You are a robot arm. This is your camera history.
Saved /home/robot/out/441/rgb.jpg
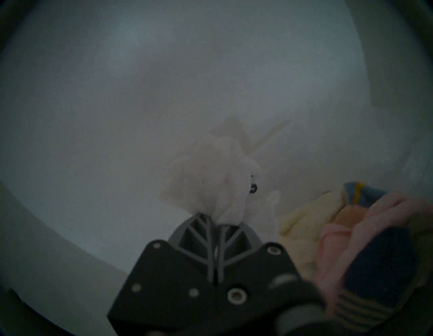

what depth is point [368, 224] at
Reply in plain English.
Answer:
From the viewpoint of this photo, point [368, 224] is 17.3 centimetres away.
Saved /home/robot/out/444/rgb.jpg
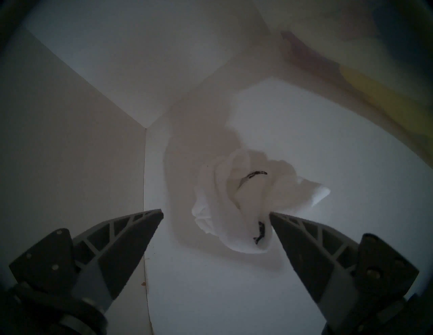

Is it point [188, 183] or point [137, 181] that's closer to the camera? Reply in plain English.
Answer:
Of the two, point [188, 183] and point [137, 181], the one nearest the camera is point [188, 183].
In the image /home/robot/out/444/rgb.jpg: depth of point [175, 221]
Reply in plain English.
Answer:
The camera is separated from point [175, 221] by 23.5 centimetres.
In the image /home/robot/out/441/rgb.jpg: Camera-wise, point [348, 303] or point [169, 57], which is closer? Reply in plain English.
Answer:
Weighing point [348, 303] against point [169, 57] for camera distance, the nearer is point [348, 303].
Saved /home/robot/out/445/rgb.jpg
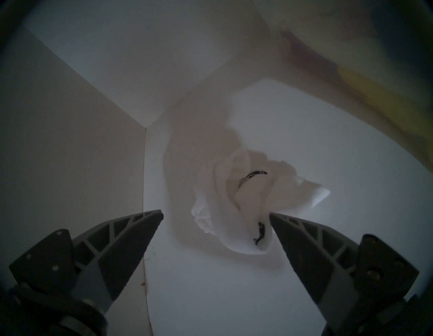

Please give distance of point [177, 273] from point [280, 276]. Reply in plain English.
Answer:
Between point [177, 273] and point [280, 276], the distance is 12.4 centimetres.
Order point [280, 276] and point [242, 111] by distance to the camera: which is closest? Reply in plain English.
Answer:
Of point [280, 276] and point [242, 111], the lower depth value goes to point [280, 276].
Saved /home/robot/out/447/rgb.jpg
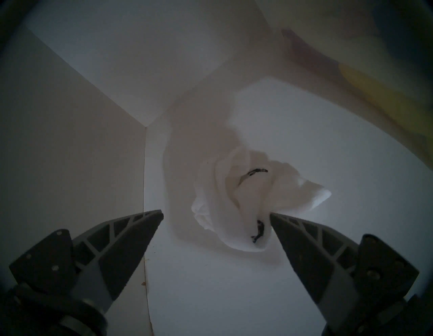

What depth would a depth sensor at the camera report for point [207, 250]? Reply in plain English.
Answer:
Point [207, 250] has a depth from the camera of 18.1 centimetres.
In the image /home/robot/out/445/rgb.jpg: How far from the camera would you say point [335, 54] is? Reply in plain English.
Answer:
The estimated depth of point [335, 54] from the camera is 15.2 centimetres.
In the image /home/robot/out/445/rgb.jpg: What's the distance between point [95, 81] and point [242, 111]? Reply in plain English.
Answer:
Point [95, 81] and point [242, 111] sit about 34.6 centimetres from each other.
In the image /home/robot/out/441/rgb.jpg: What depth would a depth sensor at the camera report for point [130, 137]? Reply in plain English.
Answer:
The distance between the lens and point [130, 137] is 29.7 centimetres.
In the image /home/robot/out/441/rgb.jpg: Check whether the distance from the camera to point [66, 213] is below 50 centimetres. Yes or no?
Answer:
yes
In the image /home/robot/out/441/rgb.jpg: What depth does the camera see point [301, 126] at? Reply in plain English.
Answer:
The distance from the camera to point [301, 126] is 42.0 centimetres.
